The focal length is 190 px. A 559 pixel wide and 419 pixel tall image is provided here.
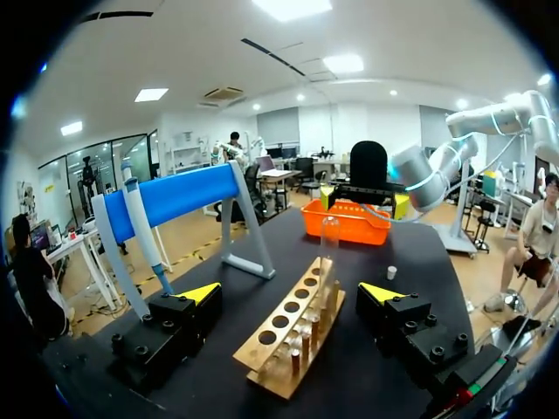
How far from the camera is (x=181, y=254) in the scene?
1989mm

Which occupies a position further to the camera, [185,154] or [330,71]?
[185,154]

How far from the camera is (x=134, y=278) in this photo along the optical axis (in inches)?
56.94

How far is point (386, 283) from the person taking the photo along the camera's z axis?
37.2 centimetres

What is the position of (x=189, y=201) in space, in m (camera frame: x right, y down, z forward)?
(-0.164, -0.029, 0.277)

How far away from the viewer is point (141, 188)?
20.5 centimetres

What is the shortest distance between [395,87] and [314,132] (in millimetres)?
2906

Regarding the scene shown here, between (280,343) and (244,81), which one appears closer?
(280,343)

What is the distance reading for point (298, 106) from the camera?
5.10 metres

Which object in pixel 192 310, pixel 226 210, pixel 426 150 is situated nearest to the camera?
pixel 192 310

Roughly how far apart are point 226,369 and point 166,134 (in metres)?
4.93

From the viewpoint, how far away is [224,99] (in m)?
3.71

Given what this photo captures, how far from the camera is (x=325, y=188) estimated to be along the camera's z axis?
26.3 cm

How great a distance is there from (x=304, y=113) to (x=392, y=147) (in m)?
2.83

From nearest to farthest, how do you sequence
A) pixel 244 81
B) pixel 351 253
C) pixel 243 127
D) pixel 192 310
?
pixel 192 310 → pixel 351 253 → pixel 244 81 → pixel 243 127

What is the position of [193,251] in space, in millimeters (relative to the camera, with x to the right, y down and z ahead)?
(-1174, 406, 2046)

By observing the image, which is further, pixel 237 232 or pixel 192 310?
pixel 237 232

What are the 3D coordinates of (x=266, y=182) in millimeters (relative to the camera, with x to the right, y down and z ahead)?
(-247, -413, 2043)

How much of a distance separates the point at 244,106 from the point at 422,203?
17.812 ft

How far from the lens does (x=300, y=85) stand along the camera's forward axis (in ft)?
10.82

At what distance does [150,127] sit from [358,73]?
5417 millimetres

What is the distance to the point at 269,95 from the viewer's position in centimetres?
370.1

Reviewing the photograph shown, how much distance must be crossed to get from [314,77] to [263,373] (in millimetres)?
4148
